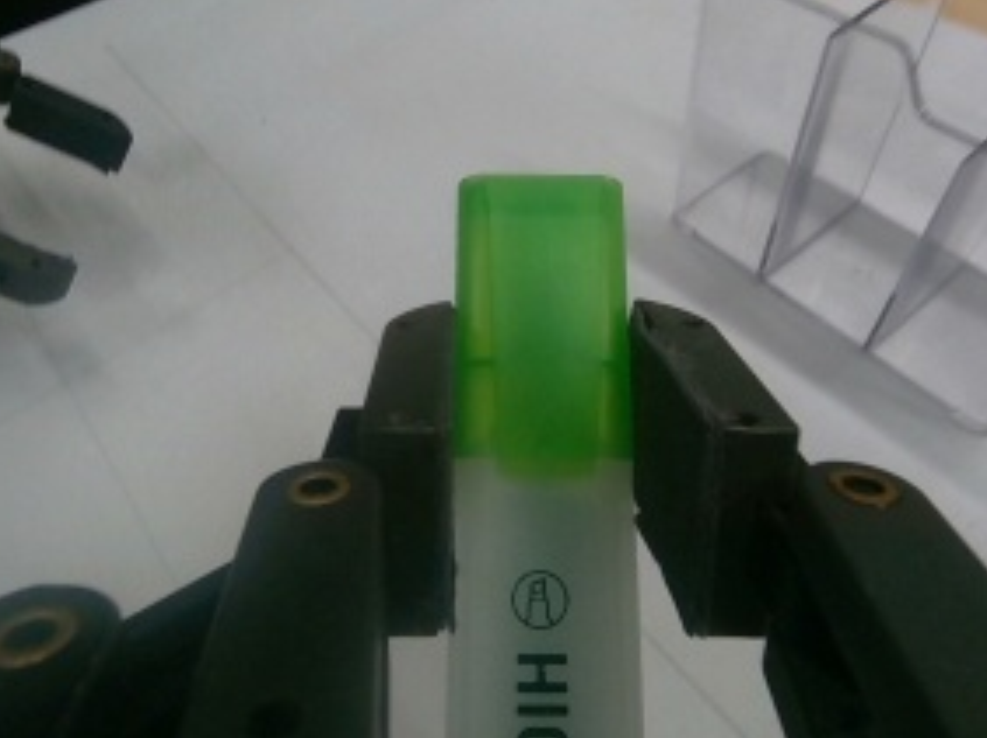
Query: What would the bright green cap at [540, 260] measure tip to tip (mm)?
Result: About 37 millimetres, I think.
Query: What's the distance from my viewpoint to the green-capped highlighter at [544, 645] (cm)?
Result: Maybe 8.4 centimetres.
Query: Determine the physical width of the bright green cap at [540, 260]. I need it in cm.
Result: Just about 2.0 centimetres.
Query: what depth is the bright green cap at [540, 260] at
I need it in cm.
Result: The depth is 9.4 centimetres.
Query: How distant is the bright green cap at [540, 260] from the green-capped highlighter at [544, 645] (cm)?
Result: Approximately 4.5 centimetres.
